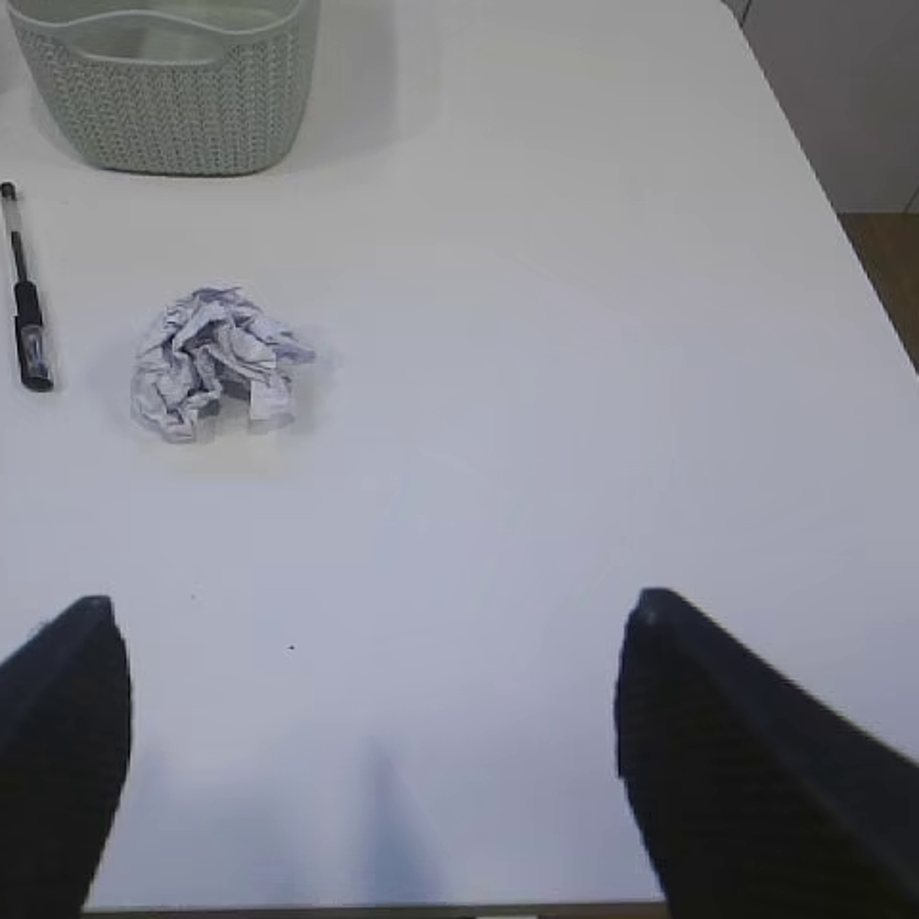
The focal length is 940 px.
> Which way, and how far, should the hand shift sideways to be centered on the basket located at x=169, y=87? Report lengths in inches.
For the basket located at x=169, y=87: 4 in left.
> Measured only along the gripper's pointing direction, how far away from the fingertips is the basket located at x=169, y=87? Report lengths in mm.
Looks like 395 mm.
